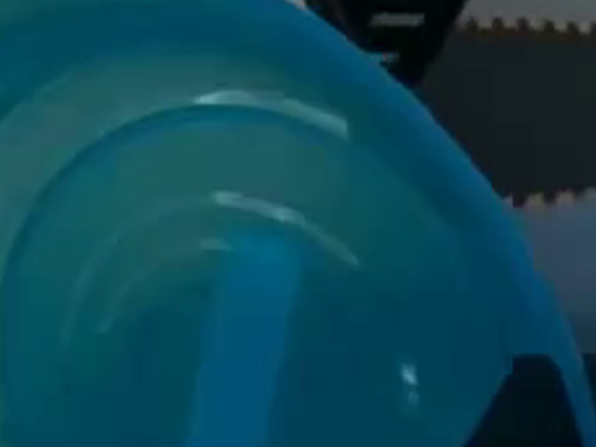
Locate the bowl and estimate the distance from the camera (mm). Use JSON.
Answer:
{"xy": [105, 292], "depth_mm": 155}

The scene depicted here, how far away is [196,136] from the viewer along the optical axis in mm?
143

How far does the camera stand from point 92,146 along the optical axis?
0.148 meters

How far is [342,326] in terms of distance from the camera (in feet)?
0.463

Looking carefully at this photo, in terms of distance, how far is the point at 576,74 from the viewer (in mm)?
1768

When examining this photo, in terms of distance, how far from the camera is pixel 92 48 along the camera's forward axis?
0.138 meters

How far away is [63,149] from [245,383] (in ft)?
0.159

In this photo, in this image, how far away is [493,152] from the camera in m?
1.577

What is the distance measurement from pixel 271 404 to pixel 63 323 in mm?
39

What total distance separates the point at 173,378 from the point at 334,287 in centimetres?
3.3

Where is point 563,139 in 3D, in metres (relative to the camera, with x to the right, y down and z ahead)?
(0.532, -0.173, 1.640)

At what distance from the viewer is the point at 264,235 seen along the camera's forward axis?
0.145m

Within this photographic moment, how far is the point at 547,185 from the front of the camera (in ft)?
5.113

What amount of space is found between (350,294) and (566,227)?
0.478 metres

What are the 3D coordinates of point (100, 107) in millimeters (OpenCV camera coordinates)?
(-30, -18, 144)
